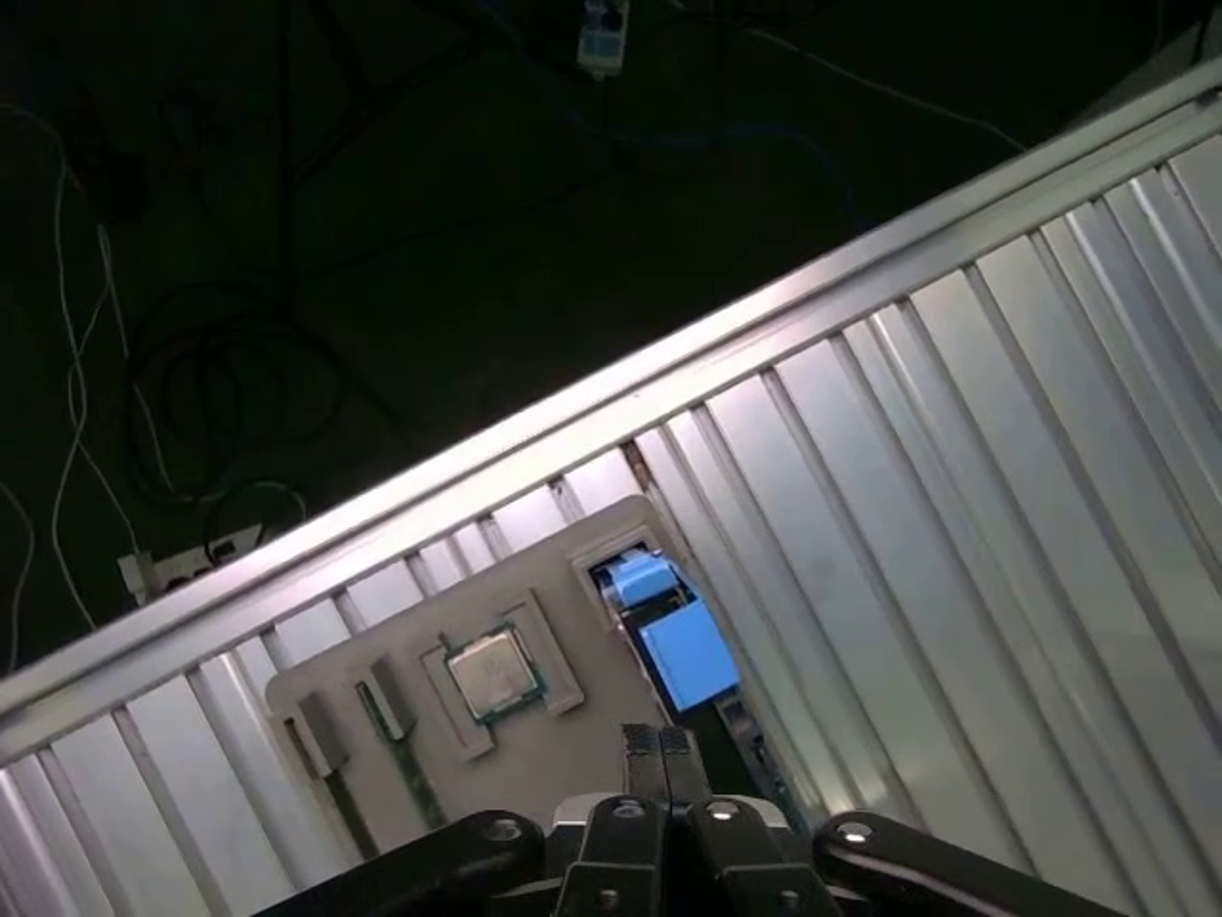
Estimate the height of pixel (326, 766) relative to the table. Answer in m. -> 0.030
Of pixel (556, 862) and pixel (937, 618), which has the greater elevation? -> pixel (556, 862)
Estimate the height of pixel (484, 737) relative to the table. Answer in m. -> 0.017
